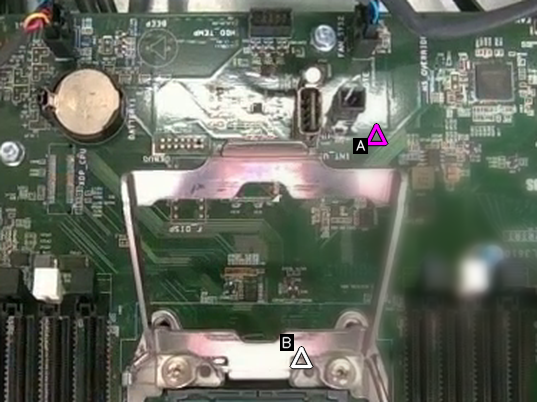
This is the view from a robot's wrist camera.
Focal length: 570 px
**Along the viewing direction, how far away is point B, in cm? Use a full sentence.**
The distance from the camera to point B is 15.8 cm.

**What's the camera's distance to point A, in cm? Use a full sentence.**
The camera sees point A at a depth of 17.6 cm.

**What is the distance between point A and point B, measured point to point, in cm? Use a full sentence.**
The estimated distance from point B to point A is 7.0 cm.

